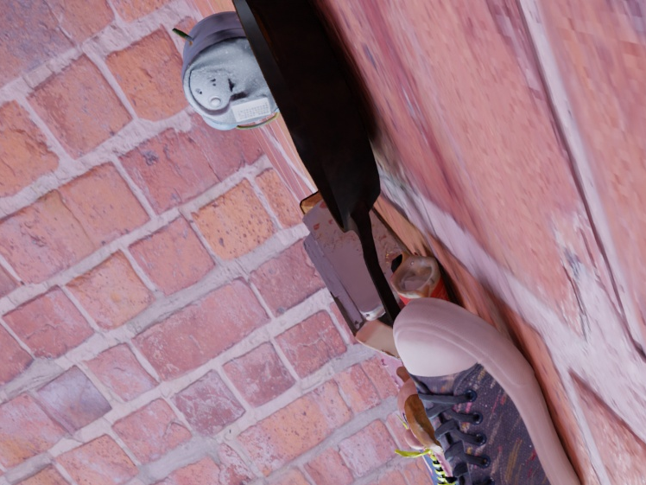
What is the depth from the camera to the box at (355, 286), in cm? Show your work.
Edges: (308, 196), (399, 357)
True size across the line of sight ≈ 20.5 cm
Size in pixels = √((399 − 308)² + (357 − 196)²) = 185 px
Focal length ≈ 790 px
Depth = focal length × true size / size in pixels = 790 × 20.5 / 185 = 87.5 cm
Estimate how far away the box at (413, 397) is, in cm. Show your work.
Edges: (412, 342), (447, 476)
True size across the line of sight ≈ 17.4 cm
Size in pixels = √((447 − 412)² + (476 − 342)²) = 138 px
Depth = focal length × true size / size in pixels = 790 × 17.4 / 138 = 99.6 cm
